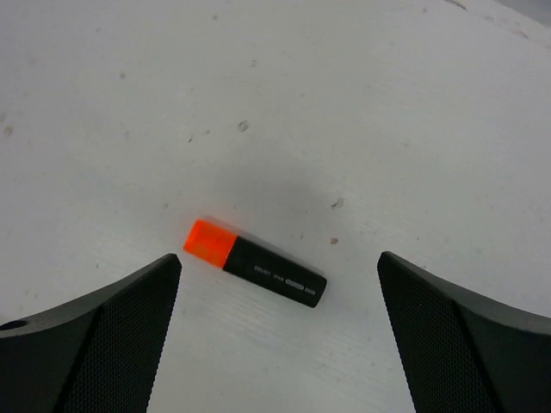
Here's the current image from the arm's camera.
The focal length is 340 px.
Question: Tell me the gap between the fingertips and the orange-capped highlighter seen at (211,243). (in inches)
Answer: 4.0 inches

